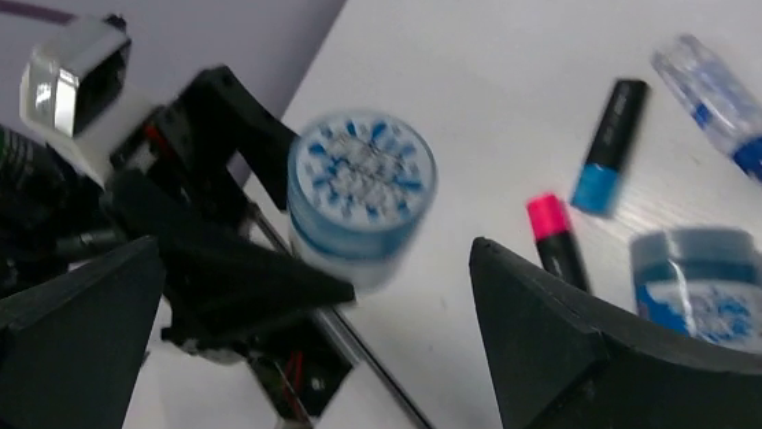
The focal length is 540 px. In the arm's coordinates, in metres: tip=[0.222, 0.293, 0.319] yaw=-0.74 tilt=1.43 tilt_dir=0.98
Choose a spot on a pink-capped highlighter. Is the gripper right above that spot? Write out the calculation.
Pink-capped highlighter: at (550, 224)
Going straight down, the gripper lands at: (684, 374)
Error right in the picture ≈ -0.056 m
Error up in the picture ≈ 0.114 m
Picture right, in the arm's axes = (cos(yaw), sin(yaw)) = (cos(-0.74), sin(-0.74)) = (0.738, -0.674)
Picture up, in the arm's axes = (-sin(yaw), cos(yaw)) = (0.674, 0.738)
Move = error right × picture right + error up × picture up = -0.056 × (0.738, -0.674) + 0.114 × (0.674, 0.738) = (0.036, 0.122) m
Target = tip + move = (0.222, 0.293) + (0.036, 0.122) = (0.258, 0.415) m
Length of the move = √(0.036² + 0.122²) = 0.127 m
Lined up (within 0.02 m)? 0.127 ≥ 0.02, so no
